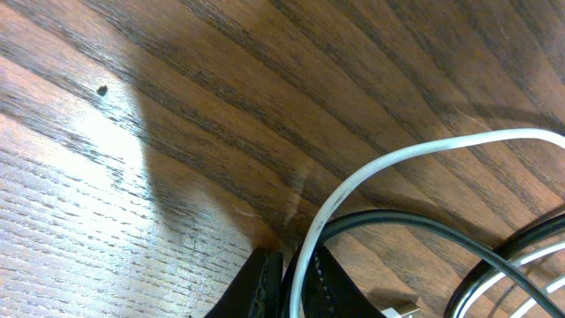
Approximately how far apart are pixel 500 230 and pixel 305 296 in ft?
0.270

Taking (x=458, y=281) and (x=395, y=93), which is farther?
(x=458, y=281)

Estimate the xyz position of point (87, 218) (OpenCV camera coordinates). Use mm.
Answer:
(-55, 16, 79)

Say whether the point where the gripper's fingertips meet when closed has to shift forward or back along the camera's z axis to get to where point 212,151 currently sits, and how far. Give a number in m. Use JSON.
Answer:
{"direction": "back", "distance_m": 0.019}

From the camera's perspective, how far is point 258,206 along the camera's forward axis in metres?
0.087

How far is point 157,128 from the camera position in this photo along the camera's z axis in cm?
7.1

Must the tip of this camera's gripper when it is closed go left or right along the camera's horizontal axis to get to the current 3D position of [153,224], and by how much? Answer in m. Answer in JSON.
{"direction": "left", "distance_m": 0.037}

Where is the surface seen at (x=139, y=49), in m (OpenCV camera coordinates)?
(-0.032, -0.024, 0.063)

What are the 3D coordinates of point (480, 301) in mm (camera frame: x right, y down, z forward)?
(89, 65, 129)

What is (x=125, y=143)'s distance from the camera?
0.071 metres

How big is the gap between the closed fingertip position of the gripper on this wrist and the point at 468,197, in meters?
0.069

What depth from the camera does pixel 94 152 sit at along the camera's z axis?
0.233ft

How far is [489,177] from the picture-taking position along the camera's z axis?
0.098m

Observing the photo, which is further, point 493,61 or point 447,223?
point 447,223

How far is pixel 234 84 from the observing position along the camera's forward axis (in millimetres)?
70

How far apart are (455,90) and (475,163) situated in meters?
0.029

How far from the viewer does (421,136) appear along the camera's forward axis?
0.086 meters

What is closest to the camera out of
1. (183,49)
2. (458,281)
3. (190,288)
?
(183,49)

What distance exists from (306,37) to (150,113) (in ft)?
0.137

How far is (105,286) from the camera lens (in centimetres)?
9.0

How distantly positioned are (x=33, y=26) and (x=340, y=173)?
8.0 centimetres

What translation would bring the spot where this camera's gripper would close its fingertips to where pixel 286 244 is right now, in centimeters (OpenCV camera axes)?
(0.2, -0.6, 0.0)

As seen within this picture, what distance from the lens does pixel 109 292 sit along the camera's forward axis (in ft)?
0.301

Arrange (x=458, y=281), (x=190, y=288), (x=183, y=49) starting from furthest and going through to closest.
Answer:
(x=458, y=281), (x=190, y=288), (x=183, y=49)

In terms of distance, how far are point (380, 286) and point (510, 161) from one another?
0.215 feet

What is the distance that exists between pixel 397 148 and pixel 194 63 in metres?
0.061

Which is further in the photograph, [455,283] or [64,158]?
[455,283]
